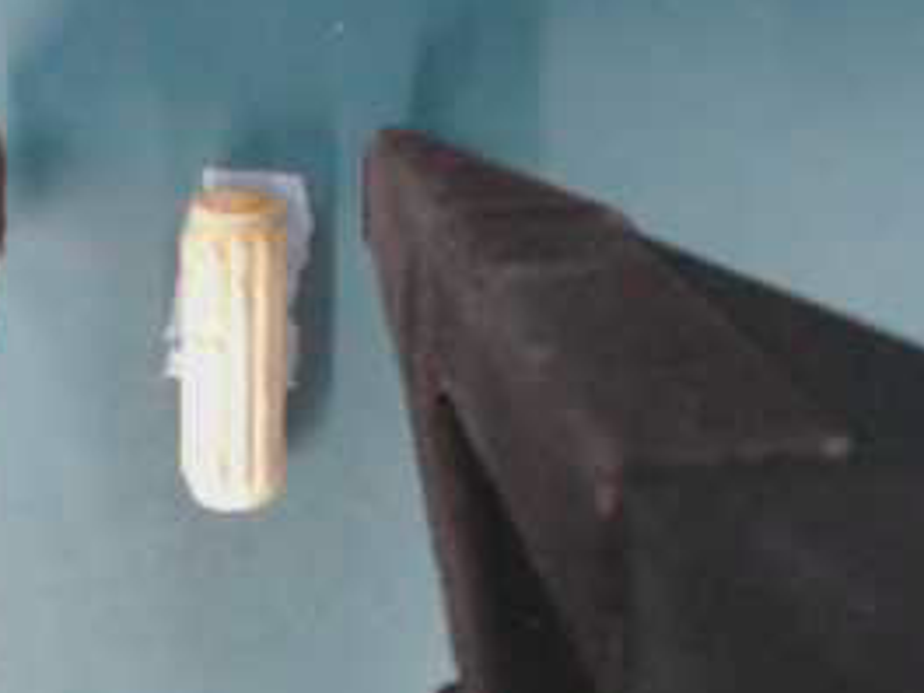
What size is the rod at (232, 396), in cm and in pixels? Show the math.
True size ≈ 2.6 cm
Endpoints: (232, 190), (232, 509)
Size in the image = 509 − 190 = 319 px
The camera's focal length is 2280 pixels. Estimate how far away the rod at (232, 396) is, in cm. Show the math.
Distance from the camera = focal length × true size ÷ size in the image = 2280 × 2.6 ÷ 319 = 18.6 cm
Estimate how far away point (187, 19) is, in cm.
17.7
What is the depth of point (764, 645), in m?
0.082
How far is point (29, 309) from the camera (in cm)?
18.6
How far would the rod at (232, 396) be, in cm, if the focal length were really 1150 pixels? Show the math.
Distance from the camera = focal length × true size ÷ size in the image = 1150 × 2.6 ÷ 319 = 9.4 cm
